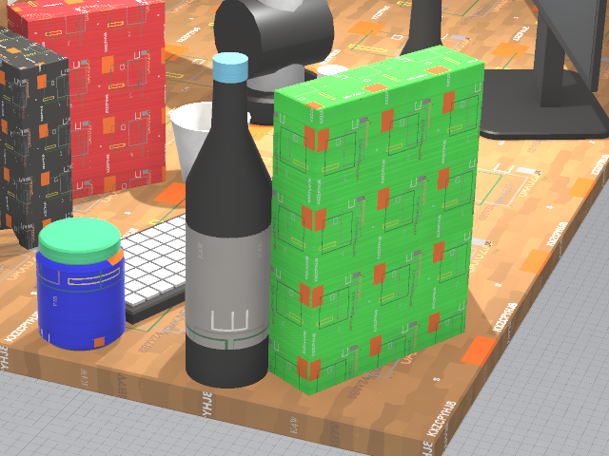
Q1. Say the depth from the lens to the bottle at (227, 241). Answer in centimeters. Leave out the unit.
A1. 157

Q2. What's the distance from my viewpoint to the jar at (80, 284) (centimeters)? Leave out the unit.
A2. 165

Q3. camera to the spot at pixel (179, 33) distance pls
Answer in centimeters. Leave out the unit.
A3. 250

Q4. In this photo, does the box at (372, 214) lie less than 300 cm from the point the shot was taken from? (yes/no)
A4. yes

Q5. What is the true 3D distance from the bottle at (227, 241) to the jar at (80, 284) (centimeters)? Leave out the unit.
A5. 16

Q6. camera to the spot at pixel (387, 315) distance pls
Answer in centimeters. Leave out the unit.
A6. 165

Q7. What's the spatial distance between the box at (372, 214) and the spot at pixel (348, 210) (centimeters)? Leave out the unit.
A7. 3

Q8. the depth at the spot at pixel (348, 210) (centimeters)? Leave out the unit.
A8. 157

